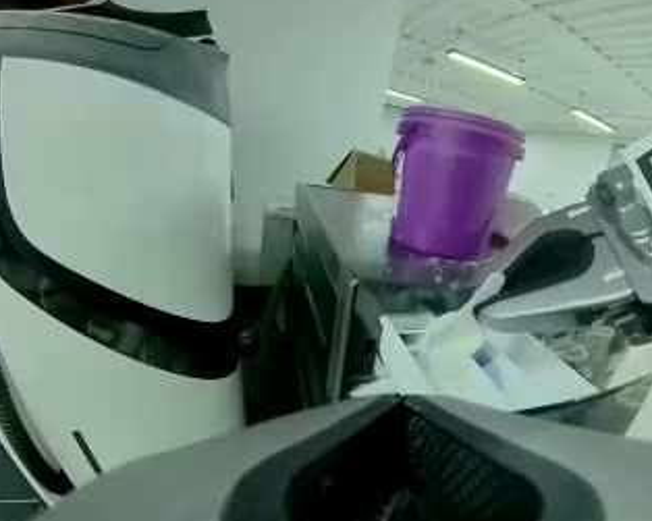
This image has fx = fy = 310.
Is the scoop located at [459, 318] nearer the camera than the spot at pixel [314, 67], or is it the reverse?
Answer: The scoop located at [459, 318] is the nearer one.
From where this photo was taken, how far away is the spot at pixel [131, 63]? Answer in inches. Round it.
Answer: Around 11 inches.
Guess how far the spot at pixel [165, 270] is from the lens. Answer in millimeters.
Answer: 380 millimeters, roughly.
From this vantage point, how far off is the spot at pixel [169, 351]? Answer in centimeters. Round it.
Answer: About 40 centimeters.
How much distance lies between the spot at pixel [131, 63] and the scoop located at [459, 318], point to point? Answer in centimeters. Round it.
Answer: roughly 40 centimeters
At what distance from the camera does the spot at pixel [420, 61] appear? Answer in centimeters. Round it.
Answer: Estimated at 399 centimeters.
